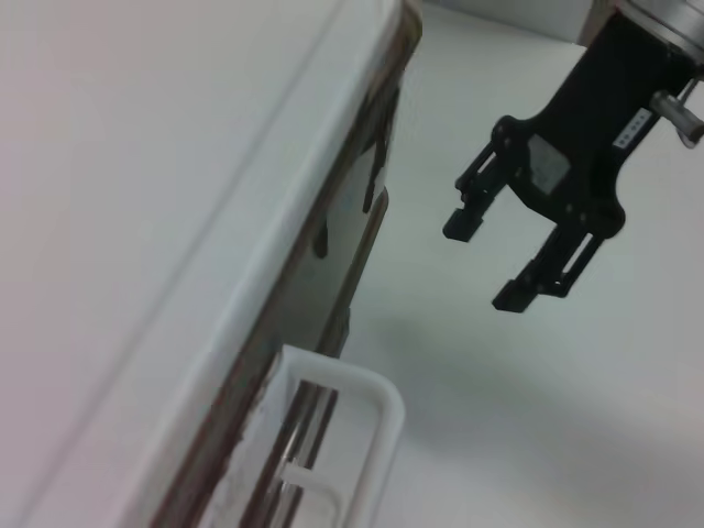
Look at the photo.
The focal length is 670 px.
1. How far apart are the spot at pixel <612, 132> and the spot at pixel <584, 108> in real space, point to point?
approximately 2.0 centimeters
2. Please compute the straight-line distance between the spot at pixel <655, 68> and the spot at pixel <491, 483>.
approximately 23.9 centimeters
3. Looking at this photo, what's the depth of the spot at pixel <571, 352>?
approximately 43.3 centimeters
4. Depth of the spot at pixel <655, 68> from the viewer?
approximately 33.2 centimeters
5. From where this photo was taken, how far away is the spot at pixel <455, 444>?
approximately 40.1 centimeters
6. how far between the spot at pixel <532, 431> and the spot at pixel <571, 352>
approximately 6.0 centimeters
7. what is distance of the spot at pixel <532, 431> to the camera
approximately 40.7 centimeters
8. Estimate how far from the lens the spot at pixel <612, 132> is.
approximately 35.5 centimeters
